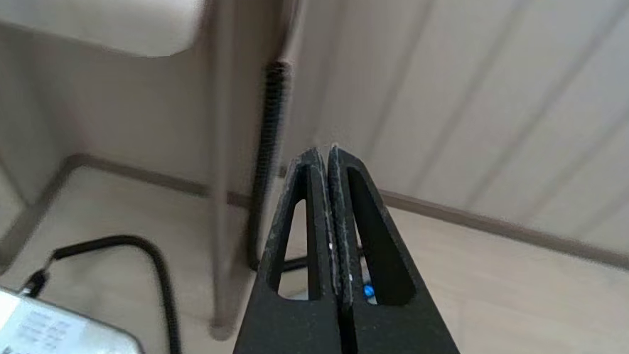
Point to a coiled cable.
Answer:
(171, 320)

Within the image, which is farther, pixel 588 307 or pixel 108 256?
pixel 108 256

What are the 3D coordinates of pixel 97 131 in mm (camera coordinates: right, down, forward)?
(-407, -85, 833)

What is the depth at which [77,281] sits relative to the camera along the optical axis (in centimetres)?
84.9

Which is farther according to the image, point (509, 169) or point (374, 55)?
point (509, 169)

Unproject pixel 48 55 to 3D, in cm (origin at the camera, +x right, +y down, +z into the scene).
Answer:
(-46.1, -21.1, 76.4)

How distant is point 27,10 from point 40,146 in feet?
2.270

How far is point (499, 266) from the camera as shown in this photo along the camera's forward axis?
803mm

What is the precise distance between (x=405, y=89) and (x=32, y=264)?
781 millimetres

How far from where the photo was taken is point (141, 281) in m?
0.845

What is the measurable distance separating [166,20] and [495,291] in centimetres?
70.6

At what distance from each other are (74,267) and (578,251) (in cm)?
93.4

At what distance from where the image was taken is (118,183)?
3.038 feet

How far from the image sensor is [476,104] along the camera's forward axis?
2.152ft

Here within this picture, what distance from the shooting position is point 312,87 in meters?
0.694

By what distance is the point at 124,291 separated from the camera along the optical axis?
83.2 centimetres

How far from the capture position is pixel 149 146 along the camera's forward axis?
2.771ft

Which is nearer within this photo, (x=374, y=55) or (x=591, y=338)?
(x=374, y=55)
